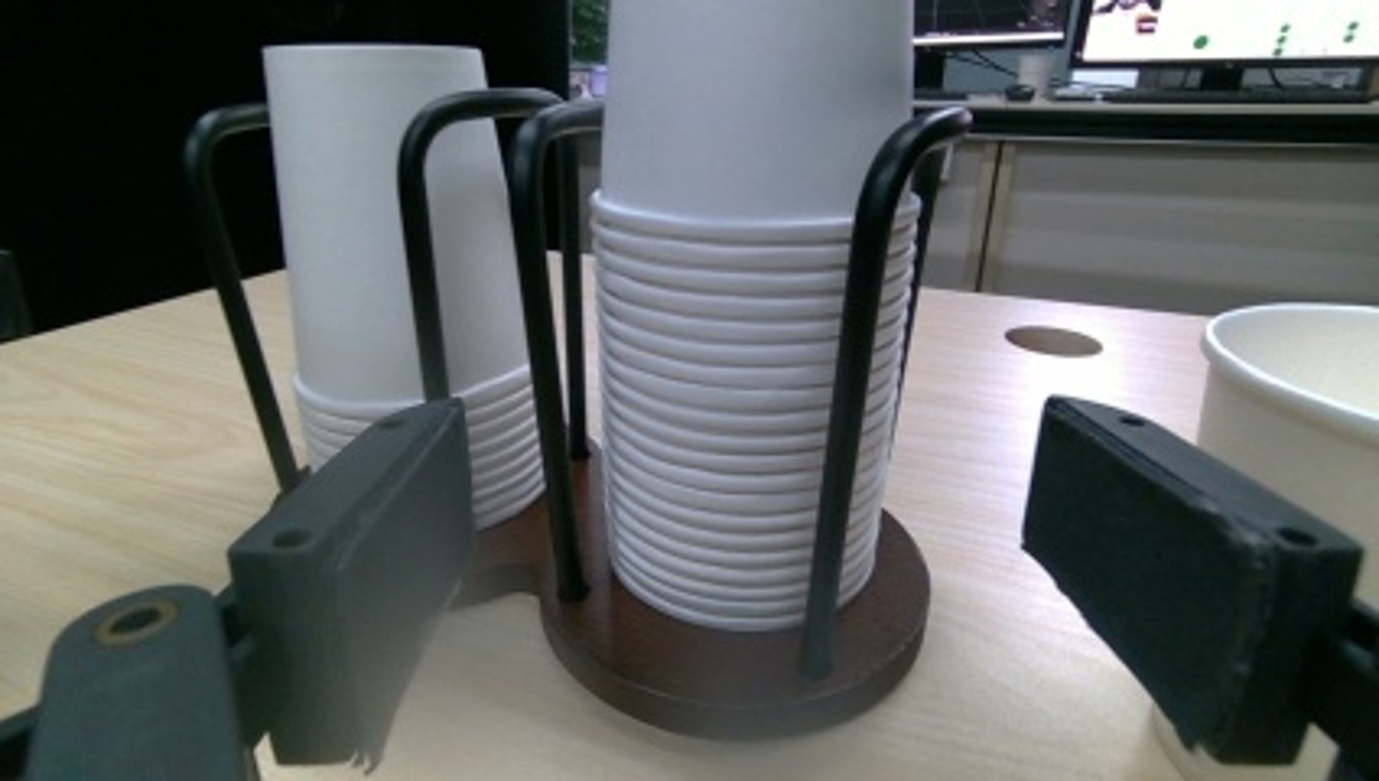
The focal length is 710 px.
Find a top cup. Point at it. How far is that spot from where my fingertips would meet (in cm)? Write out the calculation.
Where the fingertips would meet: at (744, 430), depth ≈ 11.2 cm
Top cup: at (759, 89), depth ≈ 12.6 cm
Forward = object depth - fingertip depth = 12.6 - 11.2 = 1.4 cm
Right of the fingertips ≈ 0.4 cm
Down from the fingertips ≈ -6.0 cm
Total distance = √(forward² + right² + down²) = √(1.4² + 0.4² + (-6.0)²) = 6.2 cm
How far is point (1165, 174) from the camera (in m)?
1.339
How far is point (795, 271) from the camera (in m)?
0.136
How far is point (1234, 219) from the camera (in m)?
1.320
